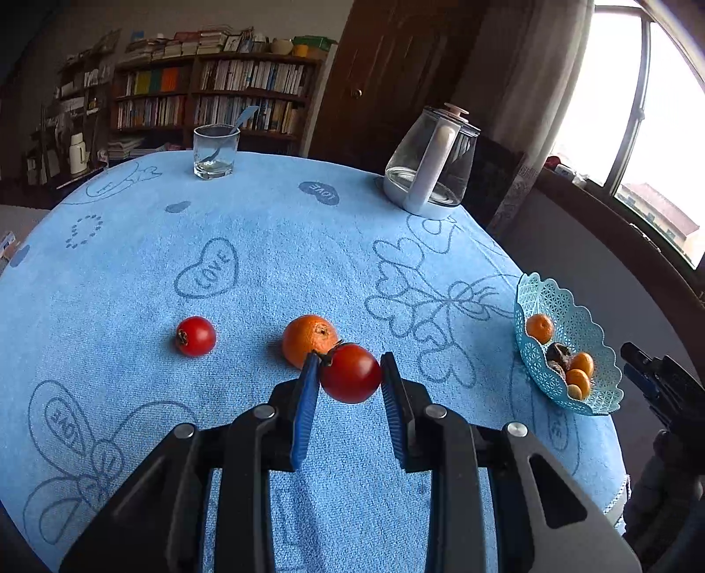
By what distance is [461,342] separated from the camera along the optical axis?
0.249 m

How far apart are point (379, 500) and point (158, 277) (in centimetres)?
24.3

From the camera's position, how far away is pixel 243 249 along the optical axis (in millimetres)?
256

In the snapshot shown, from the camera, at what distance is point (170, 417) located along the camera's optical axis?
0.127m

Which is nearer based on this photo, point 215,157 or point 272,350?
point 272,350

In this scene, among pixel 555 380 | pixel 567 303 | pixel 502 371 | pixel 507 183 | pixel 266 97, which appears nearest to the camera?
pixel 555 380

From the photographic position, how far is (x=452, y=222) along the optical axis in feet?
1.546

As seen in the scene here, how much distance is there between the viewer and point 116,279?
176mm

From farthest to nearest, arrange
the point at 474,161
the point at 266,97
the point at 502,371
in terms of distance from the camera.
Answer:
the point at 266,97 > the point at 474,161 > the point at 502,371

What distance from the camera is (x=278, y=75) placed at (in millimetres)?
1209

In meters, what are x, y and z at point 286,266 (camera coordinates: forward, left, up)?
(0.257, 0.061, 0.023)

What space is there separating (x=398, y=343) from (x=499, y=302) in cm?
18.9

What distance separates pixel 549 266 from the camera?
815mm

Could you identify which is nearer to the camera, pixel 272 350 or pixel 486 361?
pixel 272 350

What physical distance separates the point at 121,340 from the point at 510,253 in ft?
4.149

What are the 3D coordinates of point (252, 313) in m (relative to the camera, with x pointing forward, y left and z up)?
(0.207, 0.078, -0.018)

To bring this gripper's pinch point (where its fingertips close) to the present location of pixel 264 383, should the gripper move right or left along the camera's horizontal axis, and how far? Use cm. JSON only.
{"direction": "left", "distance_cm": 5.7}

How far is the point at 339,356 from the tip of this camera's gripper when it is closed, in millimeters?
16

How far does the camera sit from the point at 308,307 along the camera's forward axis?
0.754 ft

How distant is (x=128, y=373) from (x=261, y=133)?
1.713 meters

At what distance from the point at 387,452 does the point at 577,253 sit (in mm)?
960

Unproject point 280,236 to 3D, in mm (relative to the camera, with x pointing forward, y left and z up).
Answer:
(285, 76, 59)

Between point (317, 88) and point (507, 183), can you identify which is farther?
point (317, 88)

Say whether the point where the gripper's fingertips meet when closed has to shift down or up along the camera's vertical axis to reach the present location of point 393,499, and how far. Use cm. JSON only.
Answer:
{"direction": "down", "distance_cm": 9.5}

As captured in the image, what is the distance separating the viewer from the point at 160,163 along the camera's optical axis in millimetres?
344

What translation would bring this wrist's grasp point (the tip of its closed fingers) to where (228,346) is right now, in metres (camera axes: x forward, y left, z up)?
(0.049, 0.088, -0.006)

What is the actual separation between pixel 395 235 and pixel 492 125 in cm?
109.8
